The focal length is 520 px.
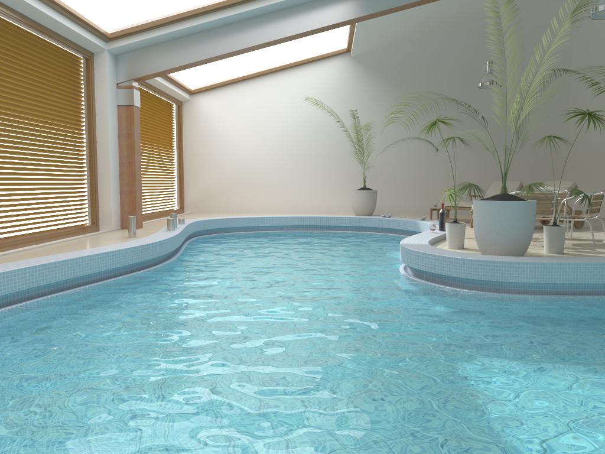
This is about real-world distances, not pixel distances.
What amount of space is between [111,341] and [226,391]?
127cm

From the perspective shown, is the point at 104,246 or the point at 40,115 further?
the point at 40,115

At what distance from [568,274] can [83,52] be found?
769 centimetres

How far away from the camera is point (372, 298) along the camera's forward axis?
498 centimetres

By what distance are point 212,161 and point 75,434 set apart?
12317mm

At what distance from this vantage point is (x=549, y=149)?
13.8 m

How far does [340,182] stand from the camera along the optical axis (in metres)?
14.1

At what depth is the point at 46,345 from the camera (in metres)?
3.54

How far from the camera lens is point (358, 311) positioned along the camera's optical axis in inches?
176

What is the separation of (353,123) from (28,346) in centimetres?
1085

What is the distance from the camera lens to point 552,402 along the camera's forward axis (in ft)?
8.59

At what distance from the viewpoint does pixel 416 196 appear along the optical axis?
14033 mm

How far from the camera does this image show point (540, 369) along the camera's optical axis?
10.1ft

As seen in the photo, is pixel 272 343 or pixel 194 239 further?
pixel 194 239

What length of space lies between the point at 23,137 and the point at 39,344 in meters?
4.64

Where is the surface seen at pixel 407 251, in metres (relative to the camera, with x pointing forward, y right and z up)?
(6.10, 1.23, -0.29)

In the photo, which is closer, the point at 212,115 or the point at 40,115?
the point at 40,115

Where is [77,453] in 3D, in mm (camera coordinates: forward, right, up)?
(2134, -916, -920)

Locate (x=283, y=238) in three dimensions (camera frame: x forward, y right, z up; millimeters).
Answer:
(10296, -366, -226)

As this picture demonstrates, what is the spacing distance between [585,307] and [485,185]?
977 cm

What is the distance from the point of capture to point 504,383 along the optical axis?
9.43ft

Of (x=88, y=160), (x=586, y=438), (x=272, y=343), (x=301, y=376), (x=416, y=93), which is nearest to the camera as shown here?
(x=586, y=438)

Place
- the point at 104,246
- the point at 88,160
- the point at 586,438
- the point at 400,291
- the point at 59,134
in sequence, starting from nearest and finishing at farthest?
the point at 586,438 < the point at 400,291 < the point at 104,246 < the point at 59,134 < the point at 88,160
